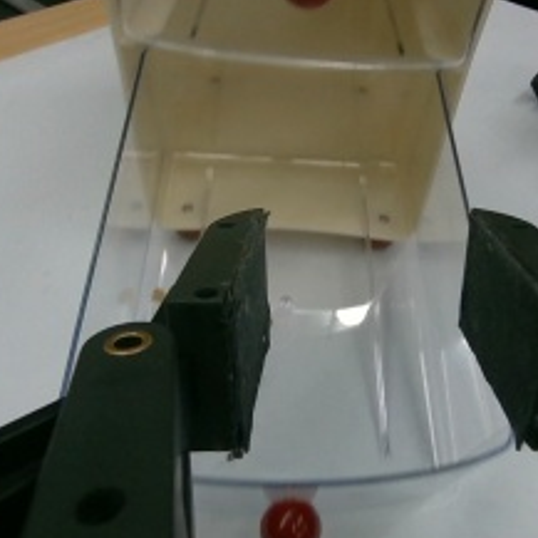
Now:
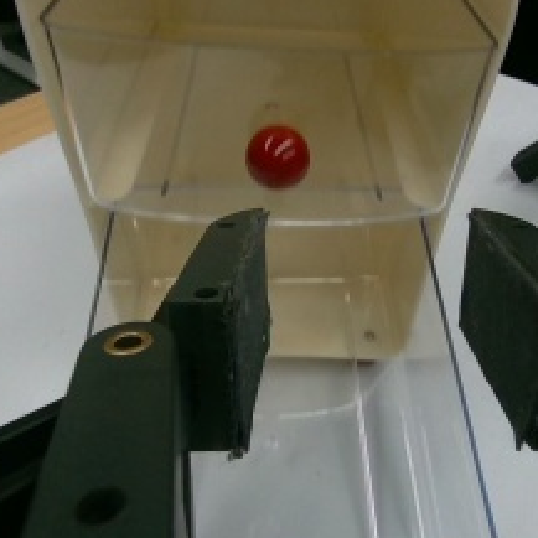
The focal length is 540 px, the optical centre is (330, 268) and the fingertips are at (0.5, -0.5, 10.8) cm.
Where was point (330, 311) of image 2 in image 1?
[346, 195]
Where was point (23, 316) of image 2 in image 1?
[43, 193]
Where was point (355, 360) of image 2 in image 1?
[369, 239]
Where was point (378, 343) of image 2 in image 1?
[391, 225]
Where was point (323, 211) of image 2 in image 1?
[345, 54]
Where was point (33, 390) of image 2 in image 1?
[48, 269]
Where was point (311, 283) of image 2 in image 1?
[327, 167]
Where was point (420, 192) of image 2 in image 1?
[439, 48]
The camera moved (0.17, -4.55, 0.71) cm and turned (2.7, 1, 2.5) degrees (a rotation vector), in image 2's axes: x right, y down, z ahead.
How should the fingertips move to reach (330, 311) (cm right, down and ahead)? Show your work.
In image 1: (346, 195)
Lens distortion: small
With the camera's turn undone = (346, 195) rotated by (-2.7, -1, -2.5) degrees = (334, 220)
Parallax in y = 220 − 311 = -91 px
Pixels from centre = 220 − 268 = -48 px
Depth = (focal length × move down − pixels from centre × move ahead) / parallax = (540 × (-4.55) − (-48) × 0.71) / (-91) = (-2457 − (-34.08)) / (-91) = -2422.92 / (-91) = 26.6 cm
Right of the camera = (x − centre x) × depth / focal length = (330 − 330) × 26.6 / 540 = 0.0 cm
Down from the camera = (y − centre y) × depth / focal length = (311 − 268) × 26.6 / 540 = 2.1 cm
From the fingertips = (right, down, depth) − fingertips = (0.0, 2.1, 26.6) − (0.5, -0.5, 10.8) = (-0.5, 2.6, 15.8) cm
Between the fingers? no
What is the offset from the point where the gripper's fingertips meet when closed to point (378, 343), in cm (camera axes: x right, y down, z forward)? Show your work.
In image 1: (391, 225)
Lens distortion: small
With the camera's turn undone = (391, 225) rotated by (-2.7, -1, -2.5) degrees = (380, 248)
Parallax in y = 248 − 343 = -95 px
Pixels from centre = 248 − 268 = -20 px
Depth = (focal length × move down − pixels from centre × move ahead) / parallax = (540 × (-4.55) − (-20) × 0.71) / (-95) = (-2457 − (-14.2)) / (-95) = -2442.8 / (-95) = 25.7 cm
Right of the camera = (x − centre x) × depth / focal length = (378 − 330) × 25.7 / 540 = 2.3 cm
Down from the camera = (y − centre y) × depth / focal length = (343 − 268) × 25.7 / 540 = 3.6 cm
From the fingertips = (right, down, depth) − fingertips = (2.3, 3.6, 25.7) − (0.5, -0.5, 10.8) = (1.8, 4.1, 14.9) cm
Between the fingers? no
